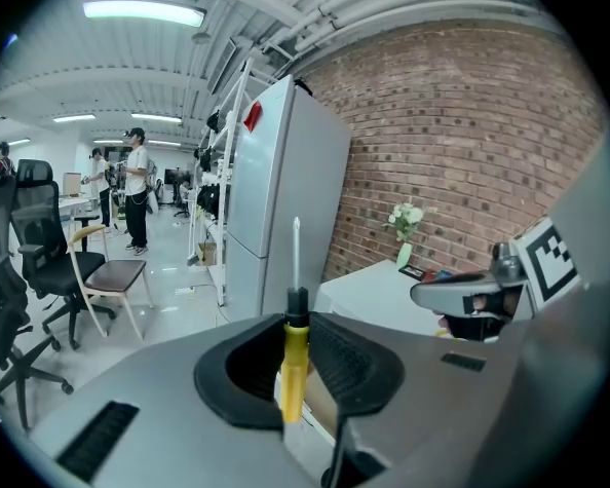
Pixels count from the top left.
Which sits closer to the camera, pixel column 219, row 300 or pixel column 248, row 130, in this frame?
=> Pixel column 248, row 130 sits closer.
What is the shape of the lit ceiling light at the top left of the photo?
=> It is a long, narrow strip with a roughly rectangular shape.
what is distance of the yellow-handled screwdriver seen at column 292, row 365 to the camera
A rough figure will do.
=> Maybe 4in.
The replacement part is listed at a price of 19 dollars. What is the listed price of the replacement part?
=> The replacement part is listed at 19 dollars.
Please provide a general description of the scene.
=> The photo shows a bright indoor workspace viewed through a wide-angle lens, with a gripper holding a tool in the foreground. A tall pale cabinet or refrigerator stands near a brick-patterned wall, beside a white surface with a vase of pale flowers. On the left, there are chairs and people standing in the background.
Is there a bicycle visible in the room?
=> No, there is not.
